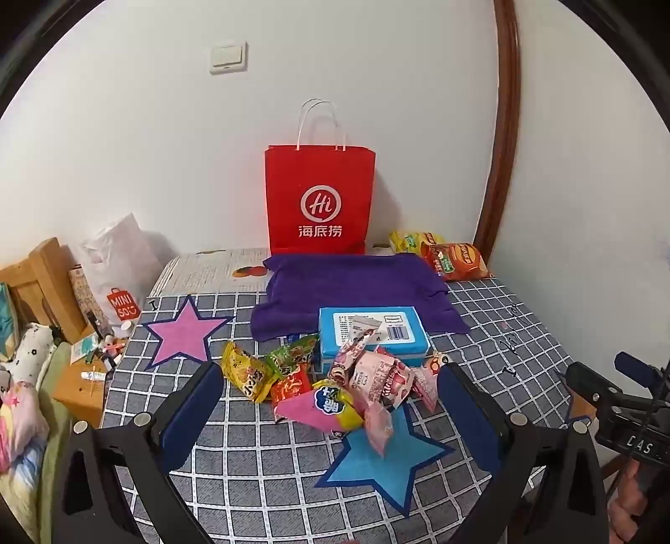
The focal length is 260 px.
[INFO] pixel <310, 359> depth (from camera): 34.6 centimeters.
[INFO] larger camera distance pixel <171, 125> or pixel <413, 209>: Pixel <413, 209>.
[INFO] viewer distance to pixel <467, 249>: 60.2 centimeters.
